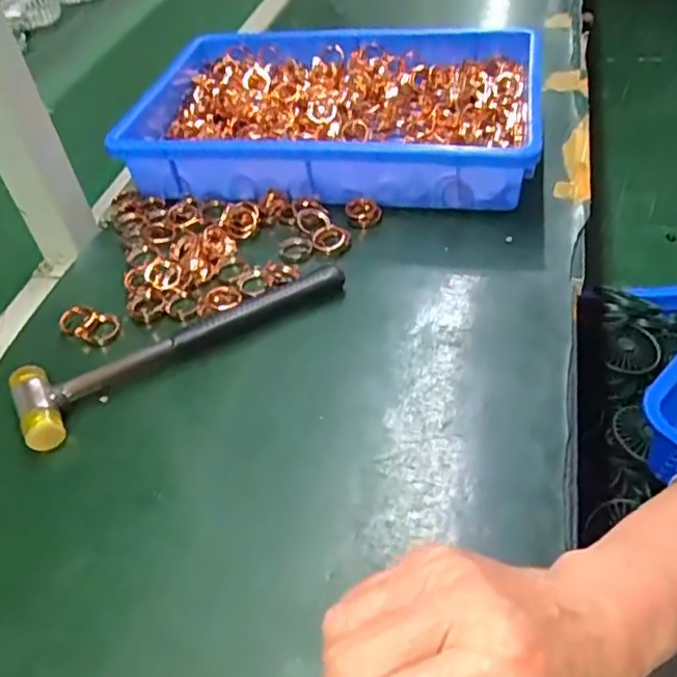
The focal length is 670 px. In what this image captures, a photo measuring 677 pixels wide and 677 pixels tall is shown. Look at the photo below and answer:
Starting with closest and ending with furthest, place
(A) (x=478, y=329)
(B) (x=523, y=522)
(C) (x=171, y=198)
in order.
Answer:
(B) (x=523, y=522) < (A) (x=478, y=329) < (C) (x=171, y=198)

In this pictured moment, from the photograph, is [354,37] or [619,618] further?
[354,37]

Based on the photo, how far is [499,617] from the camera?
0.663ft

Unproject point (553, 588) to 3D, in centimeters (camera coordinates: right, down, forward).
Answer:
(7.7, 8.9, 23.9)

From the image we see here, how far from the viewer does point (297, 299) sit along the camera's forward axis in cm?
47.6

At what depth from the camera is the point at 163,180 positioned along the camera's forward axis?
0.58 metres

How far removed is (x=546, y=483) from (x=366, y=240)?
0.25 meters

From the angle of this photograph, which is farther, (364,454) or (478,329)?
(478,329)

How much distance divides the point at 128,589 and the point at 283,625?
9.1 cm

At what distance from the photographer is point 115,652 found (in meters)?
0.35

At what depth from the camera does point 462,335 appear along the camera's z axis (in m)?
0.46

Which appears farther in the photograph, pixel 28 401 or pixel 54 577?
pixel 28 401

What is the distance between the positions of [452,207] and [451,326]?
0.13m

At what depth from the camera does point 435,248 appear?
53.2 cm

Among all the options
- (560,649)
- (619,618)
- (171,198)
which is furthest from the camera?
(171,198)

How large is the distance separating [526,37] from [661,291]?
0.47m

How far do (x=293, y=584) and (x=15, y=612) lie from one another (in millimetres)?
151

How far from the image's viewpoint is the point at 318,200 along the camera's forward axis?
1.886ft

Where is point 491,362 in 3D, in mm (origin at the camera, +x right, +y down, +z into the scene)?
(102, 16, 448)

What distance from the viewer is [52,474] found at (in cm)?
42.4

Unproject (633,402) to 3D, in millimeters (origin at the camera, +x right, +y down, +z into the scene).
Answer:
(356, 77, 812)

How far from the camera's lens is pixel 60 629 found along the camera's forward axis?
35.5 centimetres

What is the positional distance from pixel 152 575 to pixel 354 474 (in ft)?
0.41
